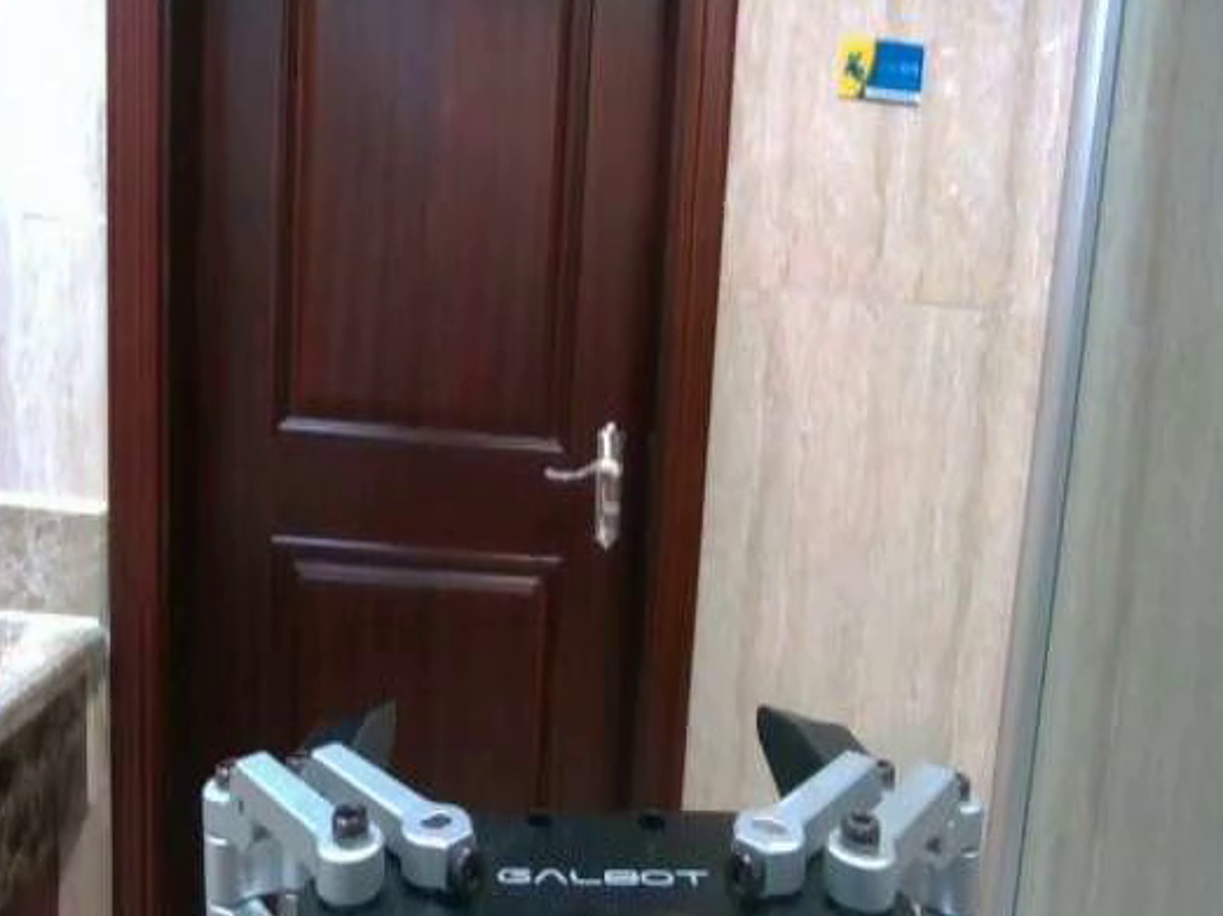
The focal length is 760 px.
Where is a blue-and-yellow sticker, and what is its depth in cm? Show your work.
Position in the image: (875, 66)
Opposite edges: (840, 65), (924, 73)
Span in the image = √((924 - 840)² + (73 - 65)²) = 84 px
Real span ≈ 12.3 cm
Distance = focal length × real span / span in the image = 760 × 12.3 / 84 = 111.3 cm
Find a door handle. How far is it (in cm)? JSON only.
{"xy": [605, 469], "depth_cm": 115.7}
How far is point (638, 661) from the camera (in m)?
1.11
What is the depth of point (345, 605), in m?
1.16
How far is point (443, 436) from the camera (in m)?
1.16
